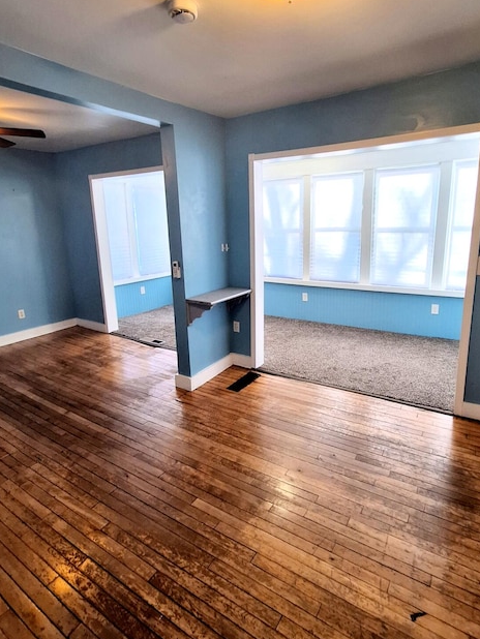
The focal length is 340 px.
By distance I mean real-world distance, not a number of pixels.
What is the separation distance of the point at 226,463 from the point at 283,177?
4349mm

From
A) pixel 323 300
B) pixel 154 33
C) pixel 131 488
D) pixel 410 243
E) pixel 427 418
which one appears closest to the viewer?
pixel 154 33

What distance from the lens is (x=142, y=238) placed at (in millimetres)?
6096

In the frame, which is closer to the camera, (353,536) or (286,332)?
(353,536)

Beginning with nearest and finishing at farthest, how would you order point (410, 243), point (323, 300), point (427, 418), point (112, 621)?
point (112, 621) → point (427, 418) → point (410, 243) → point (323, 300)

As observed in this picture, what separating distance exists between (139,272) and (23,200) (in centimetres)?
195

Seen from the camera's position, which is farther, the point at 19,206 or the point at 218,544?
the point at 19,206

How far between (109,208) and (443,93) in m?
4.76

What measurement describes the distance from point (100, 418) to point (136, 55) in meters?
2.63

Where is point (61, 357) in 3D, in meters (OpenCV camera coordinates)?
(-2.14, 0.43, 4.35)

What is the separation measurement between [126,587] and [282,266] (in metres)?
4.66

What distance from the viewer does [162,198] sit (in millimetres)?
6221

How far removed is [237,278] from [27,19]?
244cm

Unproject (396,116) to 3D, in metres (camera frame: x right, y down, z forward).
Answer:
(1.19, -1.54, 2.42)

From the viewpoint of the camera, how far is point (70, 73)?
85.1 inches

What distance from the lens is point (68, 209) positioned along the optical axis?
5126mm

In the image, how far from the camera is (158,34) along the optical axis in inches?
69.7

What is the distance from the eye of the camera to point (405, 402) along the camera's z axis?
294 centimetres

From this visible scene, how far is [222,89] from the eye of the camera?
8.23 ft

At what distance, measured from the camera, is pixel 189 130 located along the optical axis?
2964 millimetres

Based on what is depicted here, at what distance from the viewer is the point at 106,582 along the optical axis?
165 cm

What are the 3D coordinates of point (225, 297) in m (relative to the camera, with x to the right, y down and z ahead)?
(-0.13, -0.22, 3.18)
